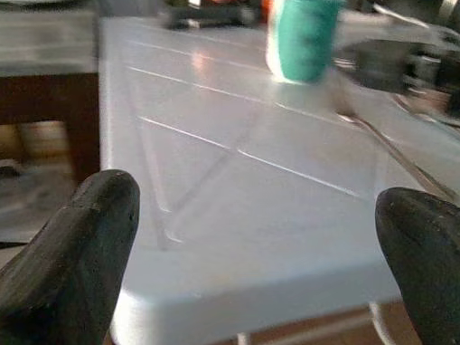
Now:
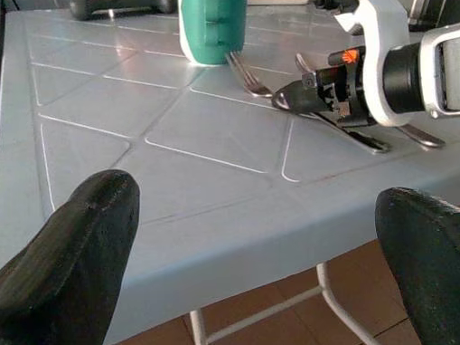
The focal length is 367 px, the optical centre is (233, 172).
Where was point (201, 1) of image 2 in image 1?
[297, 20]
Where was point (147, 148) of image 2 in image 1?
[243, 159]
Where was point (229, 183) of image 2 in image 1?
[324, 202]
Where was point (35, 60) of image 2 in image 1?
[131, 64]
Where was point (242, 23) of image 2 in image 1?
[332, 43]
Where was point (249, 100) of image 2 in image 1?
[336, 121]
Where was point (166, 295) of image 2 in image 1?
[265, 305]
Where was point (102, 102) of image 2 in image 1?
[196, 110]
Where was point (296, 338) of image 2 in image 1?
out of view
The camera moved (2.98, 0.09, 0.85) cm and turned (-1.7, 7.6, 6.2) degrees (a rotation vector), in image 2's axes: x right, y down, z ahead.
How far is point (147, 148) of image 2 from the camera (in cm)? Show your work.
Same point in image 1: (243, 159)
Lens distortion: small
Corrected for the turn = (243, 159) rotated by (1.7, -7.6, -6.2) degrees = (192, 150)
Shift in x = 192 - 147 = 45 px
Pixels from centre = 192 - 233 = -41 px
Depth = (focal length * move right - pixels from centre * move ahead) / shift = (367 * 2.98 - (-41) * 0.85) / 45 = (1093.66 - (-34.85)) / 45 = 1128.51 / 45 = 25.1 cm
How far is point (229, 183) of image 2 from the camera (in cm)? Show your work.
Same point in image 1: (324, 202)
Lens distortion: small
Corrected for the turn = (324, 202) rotated by (1.7, -7.6, -6.2) degrees = (276, 183)
Shift in x = 276 - 229 = 47 px
Pixels from centre = 276 - 233 = 43 px
Depth = (focal length * move right - pixels from centre * move ahead) / shift = (367 * 2.98 - 43 * 0.85) / 47 = (1093.66 - 36.55) / 47 = 1057.11 / 47 = 22.5 cm
